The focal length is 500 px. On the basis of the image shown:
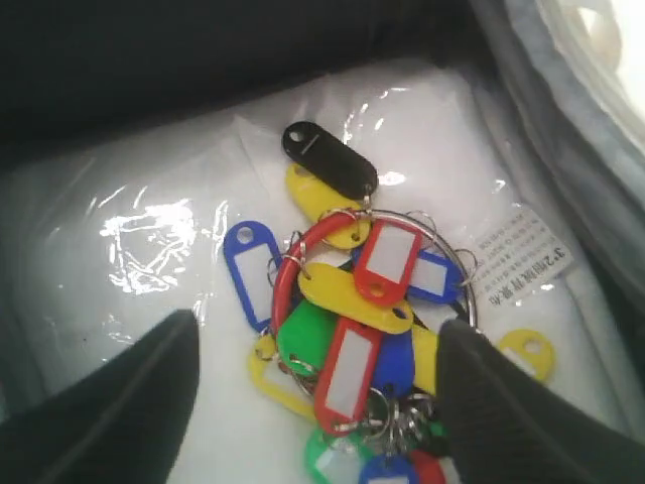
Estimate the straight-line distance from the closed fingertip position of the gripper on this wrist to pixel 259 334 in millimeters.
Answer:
89

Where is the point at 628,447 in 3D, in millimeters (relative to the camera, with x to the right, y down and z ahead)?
(43, 32, 70)

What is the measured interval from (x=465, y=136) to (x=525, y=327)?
0.085 meters

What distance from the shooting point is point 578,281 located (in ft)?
0.661

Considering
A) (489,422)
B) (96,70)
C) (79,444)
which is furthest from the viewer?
(96,70)

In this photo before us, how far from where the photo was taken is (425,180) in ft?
0.723

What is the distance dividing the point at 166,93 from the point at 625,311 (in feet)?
0.679

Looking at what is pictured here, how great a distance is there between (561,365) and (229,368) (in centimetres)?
13.2

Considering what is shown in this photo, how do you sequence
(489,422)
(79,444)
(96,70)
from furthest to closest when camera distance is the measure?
(96,70), (489,422), (79,444)

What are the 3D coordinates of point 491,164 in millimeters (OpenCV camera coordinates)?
(74, -24, 216)

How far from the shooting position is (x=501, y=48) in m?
0.210

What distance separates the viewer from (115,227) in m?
0.208

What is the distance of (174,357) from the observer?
0.326 ft

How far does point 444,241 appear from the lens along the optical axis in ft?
0.685

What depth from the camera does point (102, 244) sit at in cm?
20.6

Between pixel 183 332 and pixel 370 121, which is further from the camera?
pixel 370 121

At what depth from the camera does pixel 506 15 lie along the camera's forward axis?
0.197 meters

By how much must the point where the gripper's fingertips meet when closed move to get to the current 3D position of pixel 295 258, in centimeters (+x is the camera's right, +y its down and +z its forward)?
(-1.0, -1.6, 8.0)

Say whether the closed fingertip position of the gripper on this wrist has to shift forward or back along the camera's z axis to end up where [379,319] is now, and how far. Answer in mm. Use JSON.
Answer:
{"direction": "forward", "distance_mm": 65}

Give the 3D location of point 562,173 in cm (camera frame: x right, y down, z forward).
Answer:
(9.7, -1.9, 20.1)

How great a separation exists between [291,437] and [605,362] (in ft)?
0.414

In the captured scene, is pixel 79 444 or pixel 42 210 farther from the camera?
pixel 42 210

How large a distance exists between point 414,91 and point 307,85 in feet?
0.164

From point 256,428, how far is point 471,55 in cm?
18.6

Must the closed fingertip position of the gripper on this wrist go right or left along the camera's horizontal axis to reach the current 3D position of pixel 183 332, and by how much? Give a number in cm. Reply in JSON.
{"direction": "left", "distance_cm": 2.8}

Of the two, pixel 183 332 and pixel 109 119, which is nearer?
pixel 183 332

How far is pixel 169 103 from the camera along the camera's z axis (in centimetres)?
22.4
